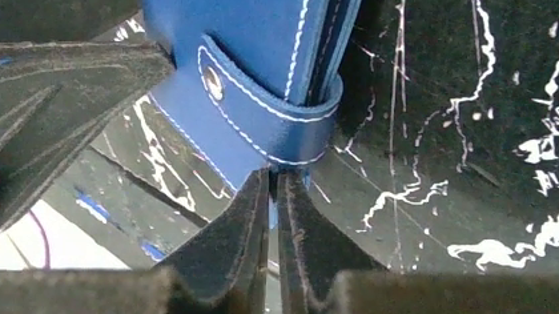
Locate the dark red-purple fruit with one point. I don't see a dark red-purple fruit.
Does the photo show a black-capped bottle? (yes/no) No.
